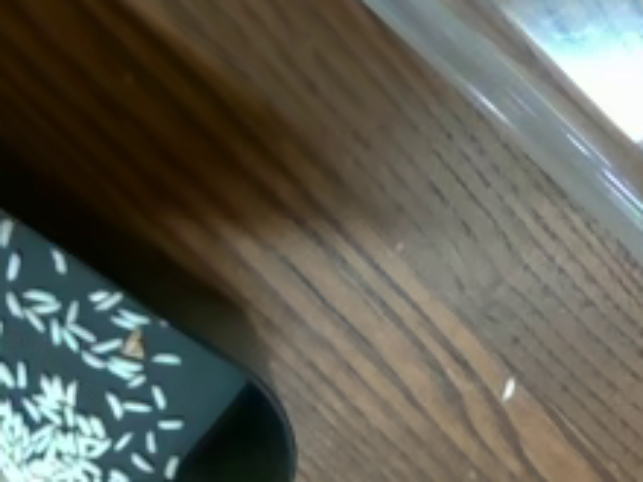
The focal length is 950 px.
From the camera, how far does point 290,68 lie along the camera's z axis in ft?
0.656

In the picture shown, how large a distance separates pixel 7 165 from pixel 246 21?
0.058 meters

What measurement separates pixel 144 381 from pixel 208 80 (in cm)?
6.9

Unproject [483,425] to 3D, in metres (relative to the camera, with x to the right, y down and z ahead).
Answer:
(0.040, 0.045, 0.229)

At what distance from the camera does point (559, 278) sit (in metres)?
0.217

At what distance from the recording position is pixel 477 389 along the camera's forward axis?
0.741 feet

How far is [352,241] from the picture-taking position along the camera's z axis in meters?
0.213

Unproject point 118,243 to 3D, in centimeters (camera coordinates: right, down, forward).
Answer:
(-4.3, 0.1, 21.1)

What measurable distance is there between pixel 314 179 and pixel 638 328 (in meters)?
0.086

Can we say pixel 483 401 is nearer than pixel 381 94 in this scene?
No

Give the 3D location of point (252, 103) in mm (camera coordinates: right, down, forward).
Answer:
(-14, -28, 202)

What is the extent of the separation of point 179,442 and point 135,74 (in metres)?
0.084

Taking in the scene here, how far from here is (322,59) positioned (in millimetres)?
199

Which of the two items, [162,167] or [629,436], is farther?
[629,436]

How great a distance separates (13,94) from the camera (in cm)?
20.1

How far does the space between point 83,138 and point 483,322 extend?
97 mm

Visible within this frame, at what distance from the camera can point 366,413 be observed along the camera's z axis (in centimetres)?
22.7

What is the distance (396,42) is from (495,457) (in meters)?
0.105

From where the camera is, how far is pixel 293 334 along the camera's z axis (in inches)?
8.65

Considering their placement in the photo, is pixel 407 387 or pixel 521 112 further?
pixel 407 387

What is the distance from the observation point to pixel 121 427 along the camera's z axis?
0.730ft
